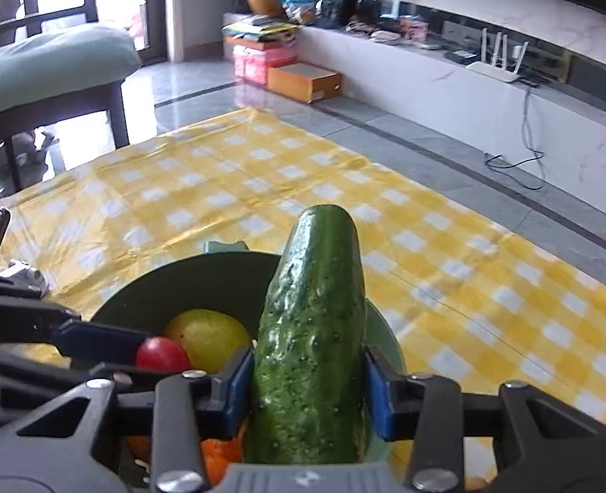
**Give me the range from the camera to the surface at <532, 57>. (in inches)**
About 60 in

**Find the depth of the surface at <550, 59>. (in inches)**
About 58 in

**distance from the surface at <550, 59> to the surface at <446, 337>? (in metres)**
About 1.67 m

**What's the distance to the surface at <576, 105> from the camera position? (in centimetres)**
About 137 cm

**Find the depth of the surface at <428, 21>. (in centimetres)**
About 183 cm

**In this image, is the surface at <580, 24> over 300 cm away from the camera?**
Nope

